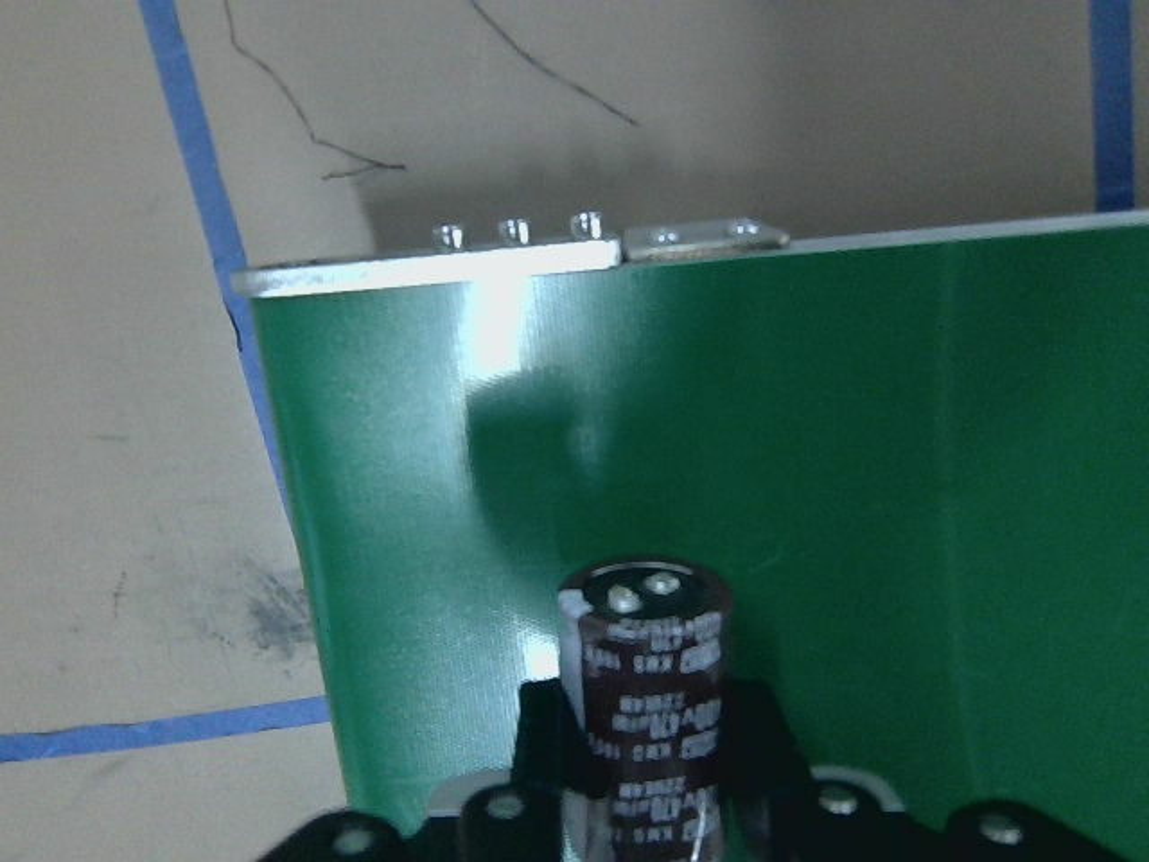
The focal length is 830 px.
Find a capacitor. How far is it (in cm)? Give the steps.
Pixel: (643, 620)
Edge pixels: (573, 710), (720, 710)
Apparent size = 720 - 573 = 147 px
Physical size ≈ 2.5 cm
Distance = focal length × physical size / apparent size = 830 × 2.5 / 147 = 14.1 cm
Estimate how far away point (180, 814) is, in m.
0.296
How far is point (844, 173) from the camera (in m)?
0.222
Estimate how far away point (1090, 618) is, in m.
0.180
